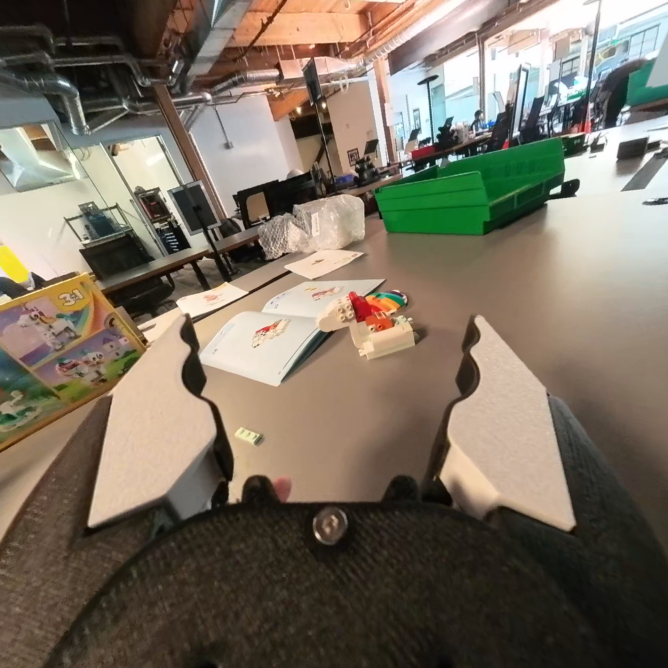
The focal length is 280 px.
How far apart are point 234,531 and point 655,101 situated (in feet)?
13.940

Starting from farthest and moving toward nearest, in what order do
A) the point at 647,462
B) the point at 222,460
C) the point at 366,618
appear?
the point at 647,462, the point at 222,460, the point at 366,618

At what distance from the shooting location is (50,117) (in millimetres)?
3416

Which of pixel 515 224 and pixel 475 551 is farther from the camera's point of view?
pixel 515 224

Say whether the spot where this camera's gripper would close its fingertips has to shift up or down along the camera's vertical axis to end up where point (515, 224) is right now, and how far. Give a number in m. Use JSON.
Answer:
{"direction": "up", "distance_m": 0.172}

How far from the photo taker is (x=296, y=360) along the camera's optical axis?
29.8 centimetres

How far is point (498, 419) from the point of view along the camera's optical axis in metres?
0.075

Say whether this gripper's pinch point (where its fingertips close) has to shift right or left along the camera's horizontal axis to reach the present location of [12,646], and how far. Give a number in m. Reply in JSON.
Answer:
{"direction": "left", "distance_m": 0.047}

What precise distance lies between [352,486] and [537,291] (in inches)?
10.76

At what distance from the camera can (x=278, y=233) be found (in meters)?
0.735

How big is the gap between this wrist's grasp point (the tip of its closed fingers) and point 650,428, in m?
0.185

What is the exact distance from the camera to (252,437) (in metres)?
0.224

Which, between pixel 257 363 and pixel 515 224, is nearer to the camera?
pixel 257 363

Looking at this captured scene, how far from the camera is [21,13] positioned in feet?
9.539

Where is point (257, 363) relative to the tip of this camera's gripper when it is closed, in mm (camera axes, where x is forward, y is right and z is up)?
(167, -88, -48)

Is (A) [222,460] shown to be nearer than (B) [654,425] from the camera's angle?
Yes

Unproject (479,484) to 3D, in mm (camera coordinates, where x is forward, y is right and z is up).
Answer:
(62, 32, -33)

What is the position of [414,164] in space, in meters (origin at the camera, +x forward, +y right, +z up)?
(4.369, 1.261, 2.644)

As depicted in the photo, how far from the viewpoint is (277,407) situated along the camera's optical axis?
25.4 cm

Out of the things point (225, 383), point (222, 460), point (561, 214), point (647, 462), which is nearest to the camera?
point (222, 460)

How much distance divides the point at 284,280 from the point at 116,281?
216.5 centimetres

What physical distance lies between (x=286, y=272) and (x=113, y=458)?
0.608 metres

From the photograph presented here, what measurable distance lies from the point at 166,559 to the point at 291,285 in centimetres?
52.6

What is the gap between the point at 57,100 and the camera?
3.578m

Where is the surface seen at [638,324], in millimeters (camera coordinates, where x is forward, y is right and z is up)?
(216, 235, 7)

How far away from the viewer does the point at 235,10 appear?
2895 mm

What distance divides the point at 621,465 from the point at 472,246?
0.383 m
